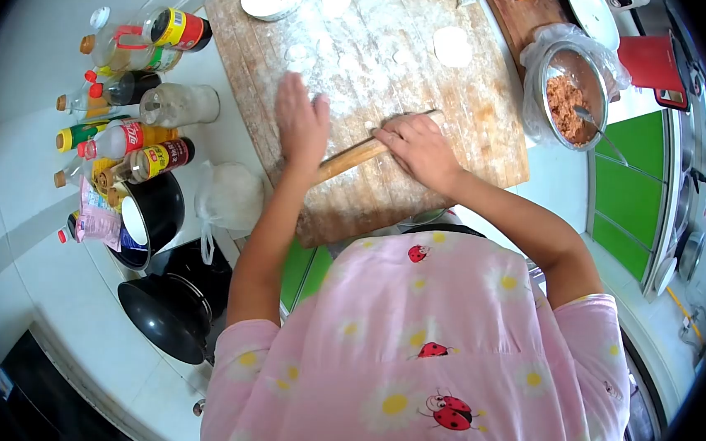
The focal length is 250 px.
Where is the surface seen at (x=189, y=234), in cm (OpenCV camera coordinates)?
(-41.1, 3.7, 54.5)

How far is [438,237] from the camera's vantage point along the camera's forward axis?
343 mm

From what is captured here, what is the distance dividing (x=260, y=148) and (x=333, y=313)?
0.33 meters

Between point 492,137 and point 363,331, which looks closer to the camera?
point 363,331

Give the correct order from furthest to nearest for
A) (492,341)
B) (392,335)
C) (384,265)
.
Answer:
1. (384,265)
2. (392,335)
3. (492,341)

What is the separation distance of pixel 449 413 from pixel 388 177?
372mm

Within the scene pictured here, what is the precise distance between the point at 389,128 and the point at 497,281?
27.3 centimetres

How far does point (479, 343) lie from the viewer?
0.606 ft

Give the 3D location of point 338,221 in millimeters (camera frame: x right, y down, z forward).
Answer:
(-26, 1, 478)

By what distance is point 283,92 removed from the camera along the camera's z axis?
0.37 meters

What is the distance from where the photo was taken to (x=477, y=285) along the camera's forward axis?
243 mm

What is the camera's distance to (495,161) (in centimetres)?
41.0

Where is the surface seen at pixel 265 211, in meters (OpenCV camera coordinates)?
(-0.127, -0.013, 0.357)

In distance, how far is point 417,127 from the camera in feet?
1.17

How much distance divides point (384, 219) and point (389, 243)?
138 millimetres

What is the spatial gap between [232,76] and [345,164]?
0.895 feet

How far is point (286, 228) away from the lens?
35.7 cm

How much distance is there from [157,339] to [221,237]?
42.4 centimetres

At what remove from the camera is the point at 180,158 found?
0.41 metres

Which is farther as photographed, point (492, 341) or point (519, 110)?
point (519, 110)

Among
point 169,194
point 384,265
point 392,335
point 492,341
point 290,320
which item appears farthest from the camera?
point 169,194

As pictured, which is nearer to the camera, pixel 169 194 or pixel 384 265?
pixel 384 265

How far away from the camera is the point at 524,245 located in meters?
0.29
